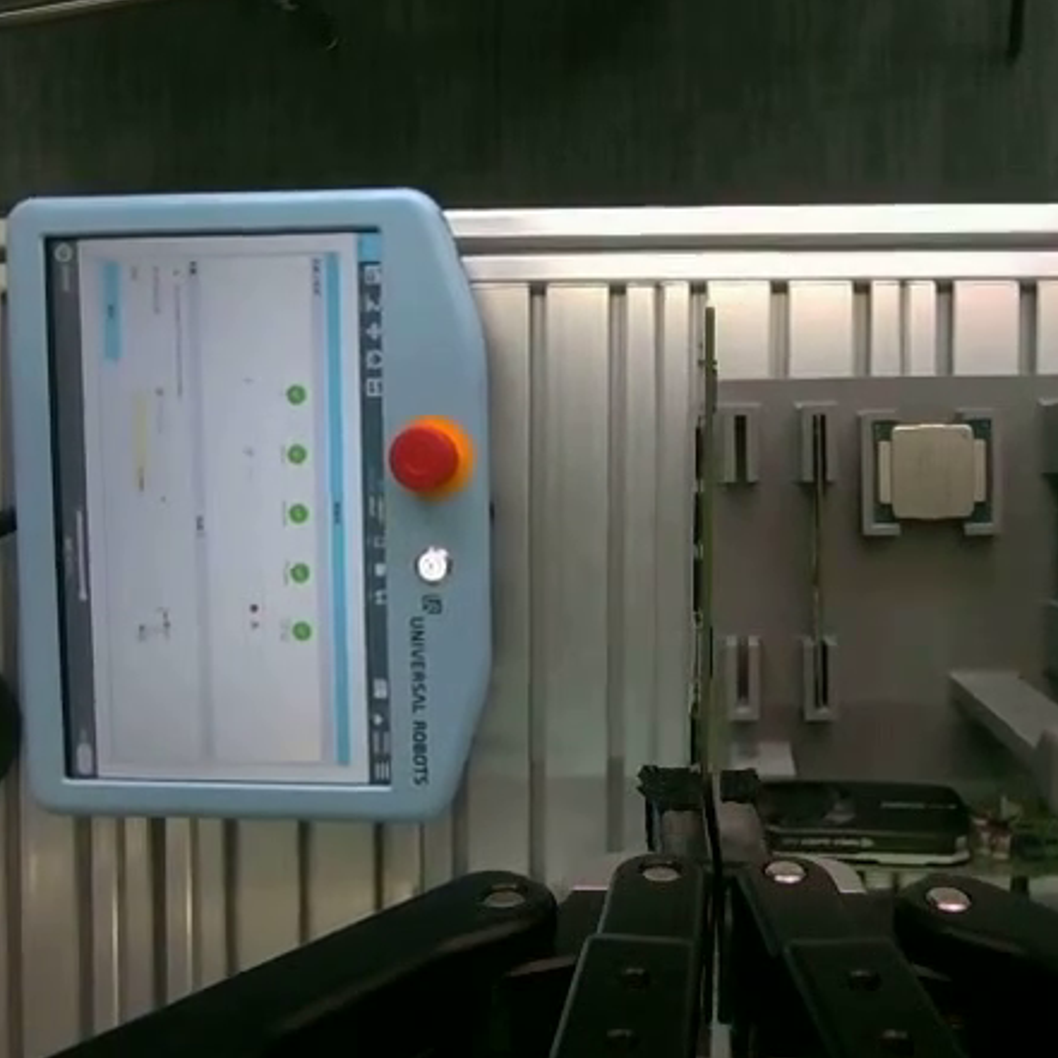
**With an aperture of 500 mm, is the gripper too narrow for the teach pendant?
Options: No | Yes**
No

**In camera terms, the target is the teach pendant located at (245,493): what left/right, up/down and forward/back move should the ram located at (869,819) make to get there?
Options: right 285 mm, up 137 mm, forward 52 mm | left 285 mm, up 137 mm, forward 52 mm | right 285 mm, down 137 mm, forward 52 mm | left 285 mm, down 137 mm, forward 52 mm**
left 285 mm, up 137 mm, forward 52 mm

